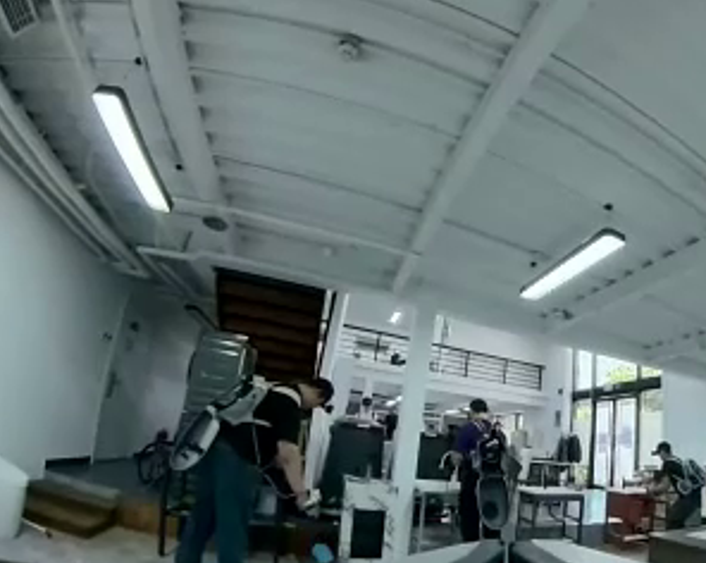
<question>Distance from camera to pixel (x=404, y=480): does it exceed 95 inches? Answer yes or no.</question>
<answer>Yes.</answer>
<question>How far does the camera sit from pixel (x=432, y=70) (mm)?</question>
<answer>About 1704 millimeters.</answer>
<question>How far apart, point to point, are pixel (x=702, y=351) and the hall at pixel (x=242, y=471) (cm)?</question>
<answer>Roughly 496.3 centimeters in a straight line.</answer>
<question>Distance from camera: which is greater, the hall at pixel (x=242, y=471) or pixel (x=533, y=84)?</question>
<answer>My answer is the hall at pixel (x=242, y=471).</answer>
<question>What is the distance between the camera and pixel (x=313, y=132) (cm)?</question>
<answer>The camera is 233.5 centimeters from pixel (x=313, y=132).</answer>
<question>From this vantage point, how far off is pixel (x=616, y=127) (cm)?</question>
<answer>Estimated at 152.1 centimeters.</answer>
